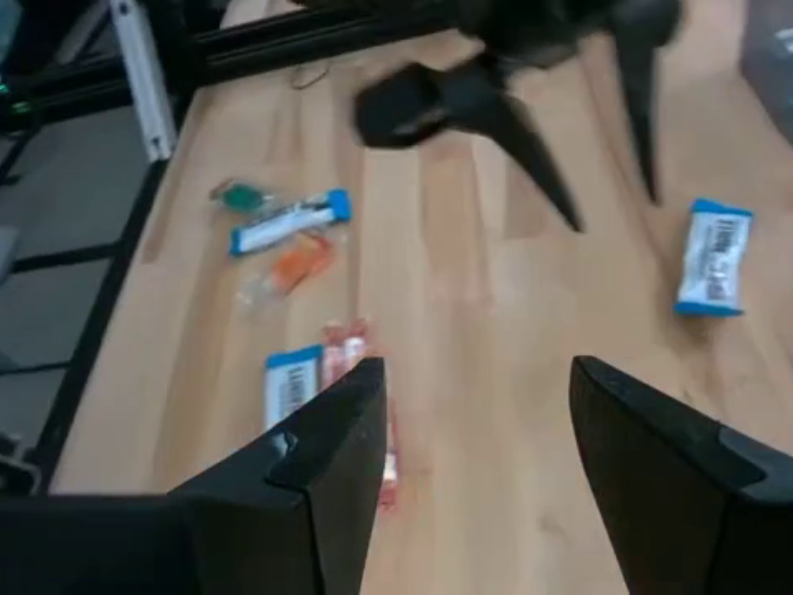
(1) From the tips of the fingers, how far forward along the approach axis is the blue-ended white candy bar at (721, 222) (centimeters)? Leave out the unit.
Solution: 21.1
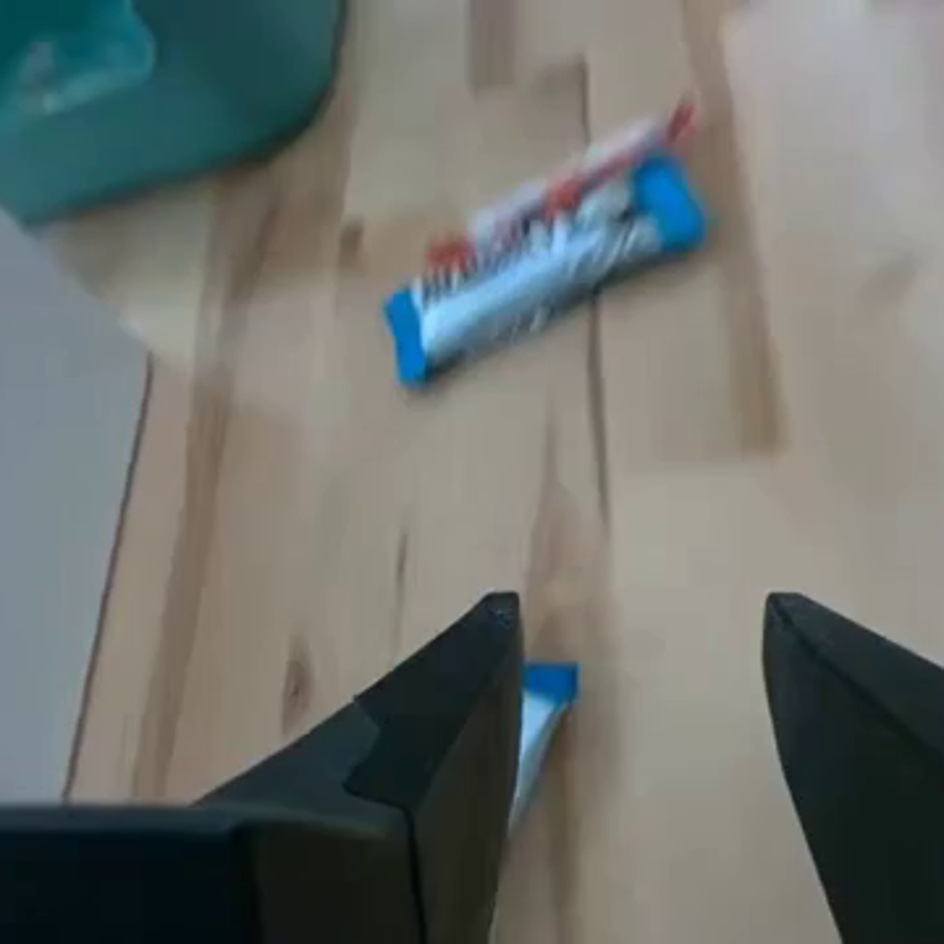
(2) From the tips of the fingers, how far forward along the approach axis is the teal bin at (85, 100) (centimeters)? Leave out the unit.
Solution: 20.5
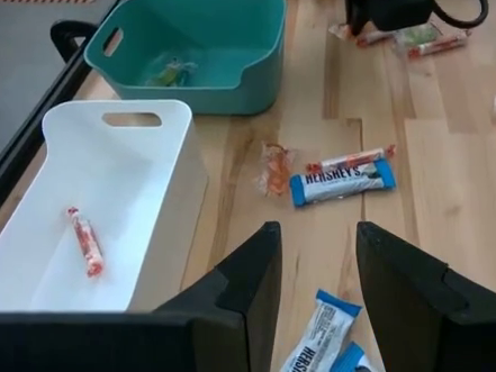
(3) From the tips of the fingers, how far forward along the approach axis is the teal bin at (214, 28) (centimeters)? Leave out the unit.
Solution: 39.8
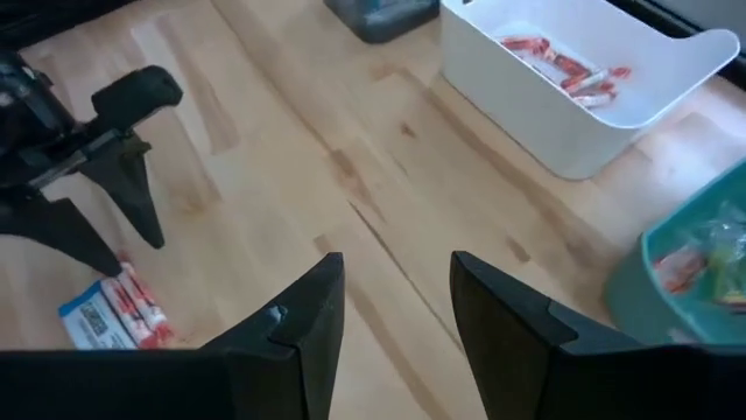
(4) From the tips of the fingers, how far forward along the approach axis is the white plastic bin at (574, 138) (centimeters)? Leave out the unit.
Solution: 17.7
